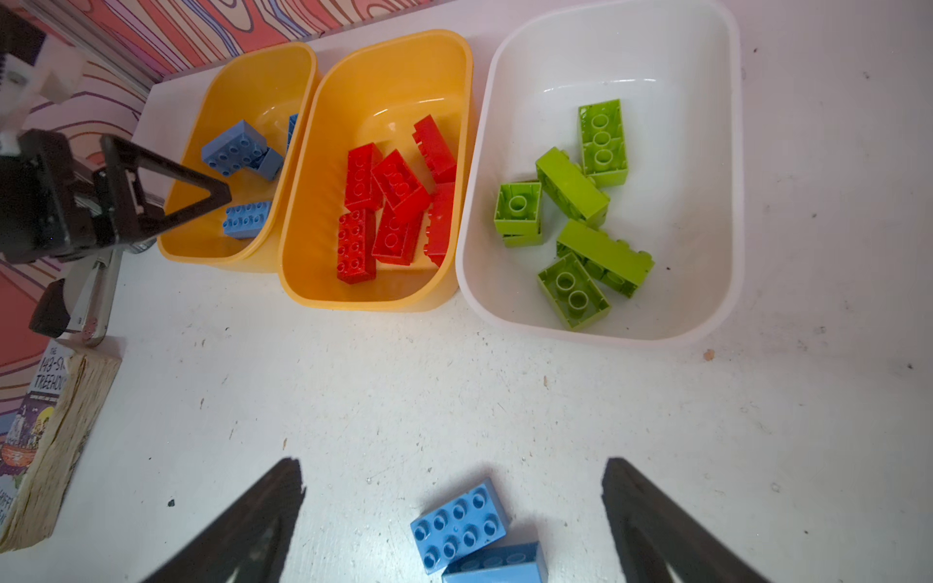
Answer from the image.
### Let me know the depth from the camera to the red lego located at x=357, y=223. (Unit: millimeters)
321

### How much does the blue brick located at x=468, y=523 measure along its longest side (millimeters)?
67

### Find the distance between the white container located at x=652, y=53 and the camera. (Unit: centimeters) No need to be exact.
27

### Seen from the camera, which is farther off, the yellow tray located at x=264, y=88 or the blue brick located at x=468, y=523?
yellow tray

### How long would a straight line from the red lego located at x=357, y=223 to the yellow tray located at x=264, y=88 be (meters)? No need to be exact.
0.25

